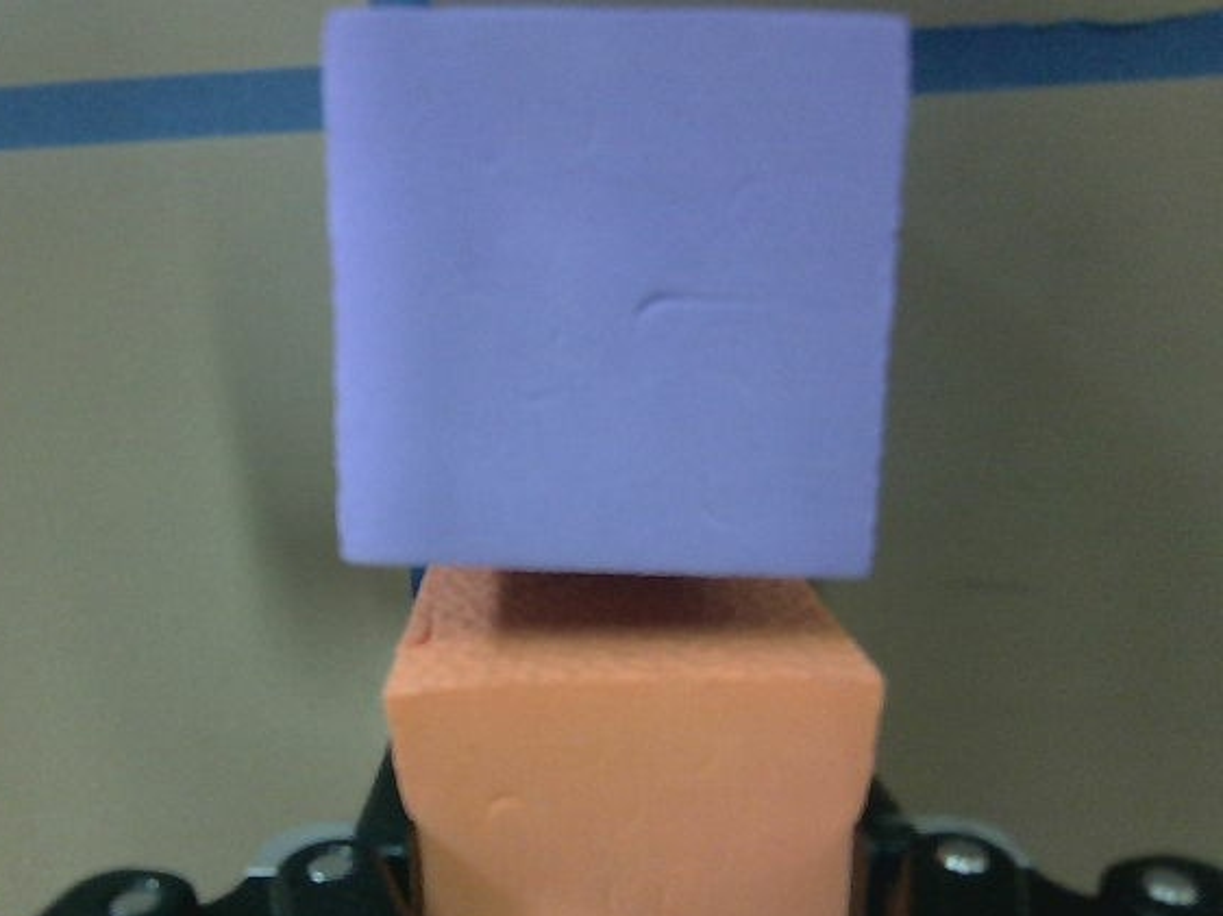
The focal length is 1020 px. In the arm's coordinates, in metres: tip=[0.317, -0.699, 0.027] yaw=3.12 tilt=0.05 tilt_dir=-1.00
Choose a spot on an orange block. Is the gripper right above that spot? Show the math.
Orange block: pixel (636, 806)
Spot straight below the gripper: (617, 765)
Offset right in the image ≈ 0.002 m
Offset up in the image ≈ 0.011 m (measured in the arm's xy plane; from this camera angle, the point appears below the landing spot)
Image right, in the arm's axes = (cos(yaw), sin(yaw)) = (cos(3.12), sin(3.12)) = (-1.000, 0.022)
Image up, in the arm's axes = (-sin(yaw), cos(yaw)) = (-0.022, -1.000)
Move = offset right × image right + offset up × image up = 0.002 × (-1.000, 0.022) + 0.011 × (-0.022, -1.000) = (-0.002, -0.011) m
Target = tip + move = (0.317, -0.699) + (-0.002, -0.011) = (0.315, -0.710) m
Length of the move = √((-0.002)² + (-0.011)²) = 0.011 m
Lined up (within 0.02 m)? 0.011 < 0.02, so yes
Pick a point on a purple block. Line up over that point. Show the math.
Purple block: pixel (614, 283)
Spot straight below the gripper: (617, 765)
Offset right in the image ≈ -0.001 m
Offset up in the image ≈ 0.071 m
Image right, in the arm's axes = (cos(yaw), sin(yaw)) = (cos(3.12), sin(3.12)) = (-1.000, 0.022)
Image up, in the arm's axes = (-sin(yaw), cos(yaw)) = (-0.022, -1.000)
Move = offset right × image right + offset up × image up = -0.001 × (-1.000, 0.022) + 0.071 × (-0.022, -1.000) = (-0.001, -0.071) m
Target = tip + move = (0.317, -0.699) + (-0.001, -0.071) = (0.316, -0.770) m
Length of the move = √((-0.001)² + (-0.071)²) = 0.071 m
Lined up already (within 0.02 m)? 0.071 ≥ 0.02, so no
